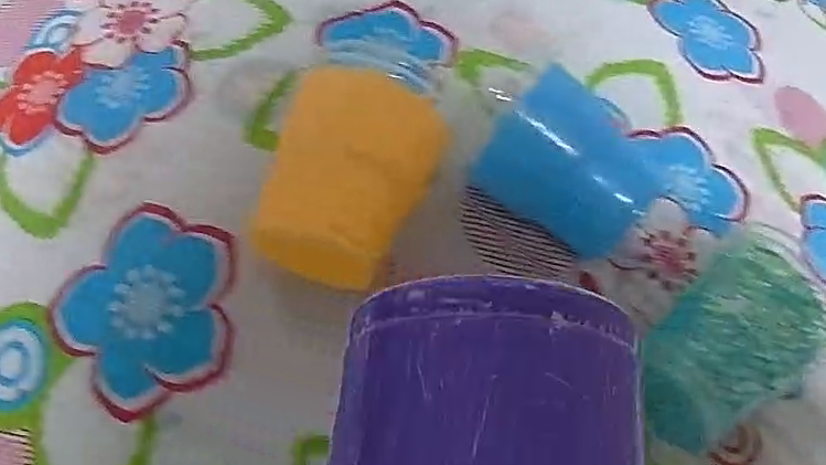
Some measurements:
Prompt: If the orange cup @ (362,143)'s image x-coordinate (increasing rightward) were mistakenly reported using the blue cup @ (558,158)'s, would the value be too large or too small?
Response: Too large.

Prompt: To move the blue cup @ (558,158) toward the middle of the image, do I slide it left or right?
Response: Left.

